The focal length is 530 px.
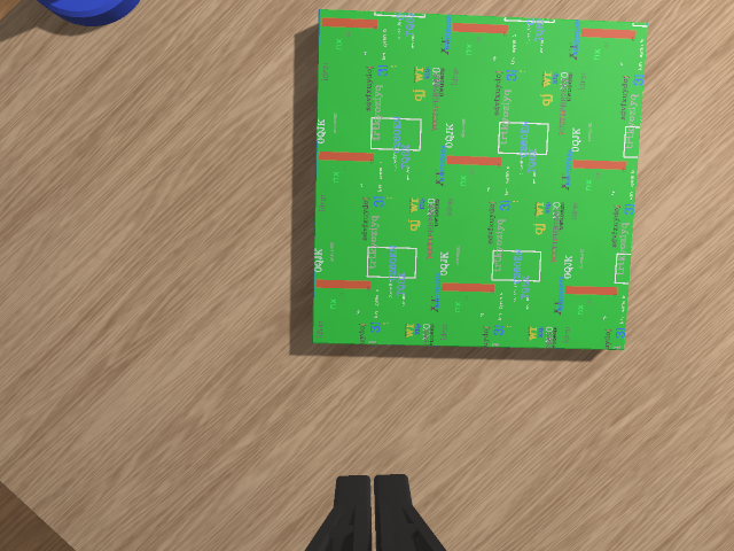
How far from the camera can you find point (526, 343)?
400 millimetres

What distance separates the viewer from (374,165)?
1.262 feet

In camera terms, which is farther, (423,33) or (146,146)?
(146,146)

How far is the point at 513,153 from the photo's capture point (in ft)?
1.269

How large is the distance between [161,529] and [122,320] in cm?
17.5

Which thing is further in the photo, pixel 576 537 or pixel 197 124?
pixel 576 537

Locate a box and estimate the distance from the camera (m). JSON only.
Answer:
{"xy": [475, 179], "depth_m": 0.388}

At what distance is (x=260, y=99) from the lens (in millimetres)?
402

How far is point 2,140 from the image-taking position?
0.399m

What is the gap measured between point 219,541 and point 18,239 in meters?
0.288

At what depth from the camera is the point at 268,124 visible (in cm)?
40.3

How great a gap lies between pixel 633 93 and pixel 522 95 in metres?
0.082

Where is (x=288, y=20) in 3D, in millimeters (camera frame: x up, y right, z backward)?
(193, -59, -397)

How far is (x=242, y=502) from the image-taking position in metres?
0.429

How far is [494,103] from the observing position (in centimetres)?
38.3

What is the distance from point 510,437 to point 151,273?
12.48 inches

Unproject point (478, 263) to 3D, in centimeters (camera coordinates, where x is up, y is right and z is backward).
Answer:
(0.9, 8.4, -39.3)
